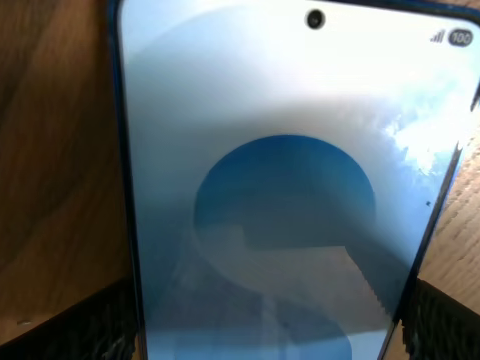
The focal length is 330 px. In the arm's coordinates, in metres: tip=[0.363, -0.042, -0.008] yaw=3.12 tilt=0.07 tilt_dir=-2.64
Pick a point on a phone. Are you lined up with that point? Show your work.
Phone: at (298, 103)
Spot straight below the gripper: (271, 293)
Gap right in the image ≈ 0.006 m
Gap up in the image ≈ 0.055 m
Image right, in the arm's axes = (cos(yaw), sin(yaw)) = (cos(3.12), sin(3.12)) = (-1.000, 0.022)
Image up, in the arm's axes = (-sin(yaw), cos(yaw)) = (-0.022, -1.000)
Move = gap right * image right + gap up * image up = 0.006 * (-1.000, 0.022) + 0.055 * (-0.022, -1.000) = (-0.007, -0.055) m
Goal = tip + move = (0.363, -0.042) + (-0.007, -0.055) = (0.356, -0.097) m
Distance to move = sqrt((-0.007)^2 + (-0.055)^2) = 0.055 m
Lined up (within 0.02 m)? 0.055 >= 0.02, so no
